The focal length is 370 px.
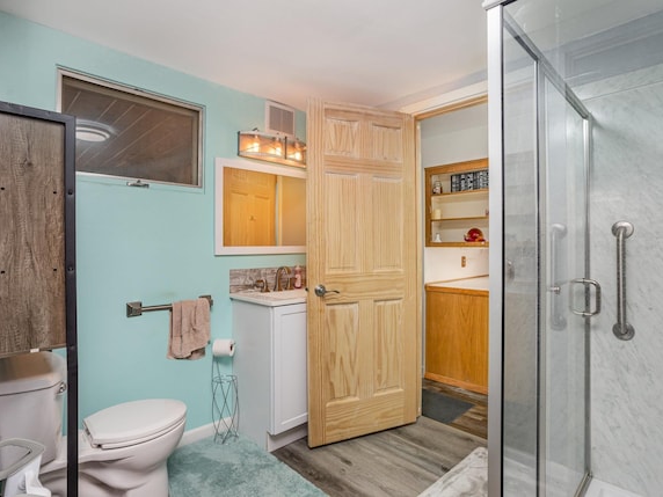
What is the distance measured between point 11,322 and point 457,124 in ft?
11.1

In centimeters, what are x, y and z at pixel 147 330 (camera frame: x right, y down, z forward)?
(-106, 47, 215)

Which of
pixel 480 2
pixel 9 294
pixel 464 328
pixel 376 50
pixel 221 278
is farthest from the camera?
pixel 464 328

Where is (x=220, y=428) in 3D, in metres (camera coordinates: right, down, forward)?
(-0.72, 1.17, 2.42)

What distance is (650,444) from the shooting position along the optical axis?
1755mm

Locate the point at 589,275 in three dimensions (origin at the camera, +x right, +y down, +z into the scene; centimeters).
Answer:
(128, 13, 185)

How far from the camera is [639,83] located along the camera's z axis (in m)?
1.72

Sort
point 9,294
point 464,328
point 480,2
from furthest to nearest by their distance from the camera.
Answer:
point 464,328, point 480,2, point 9,294

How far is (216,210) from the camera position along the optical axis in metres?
2.41

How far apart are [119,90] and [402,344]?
7.59ft

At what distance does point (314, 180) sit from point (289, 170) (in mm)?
575

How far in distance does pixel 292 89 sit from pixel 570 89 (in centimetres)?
164

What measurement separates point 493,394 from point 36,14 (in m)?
2.49

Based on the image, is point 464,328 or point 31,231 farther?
point 464,328

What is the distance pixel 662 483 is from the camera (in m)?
1.72

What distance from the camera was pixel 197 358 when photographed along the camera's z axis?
2.35m

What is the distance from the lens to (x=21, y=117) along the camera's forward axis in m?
1.24

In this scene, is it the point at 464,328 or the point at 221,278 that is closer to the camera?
the point at 221,278

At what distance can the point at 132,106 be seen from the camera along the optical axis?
2130 millimetres

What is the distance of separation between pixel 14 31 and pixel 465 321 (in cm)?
340

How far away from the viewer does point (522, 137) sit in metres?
1.21

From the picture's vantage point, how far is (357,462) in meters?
2.09
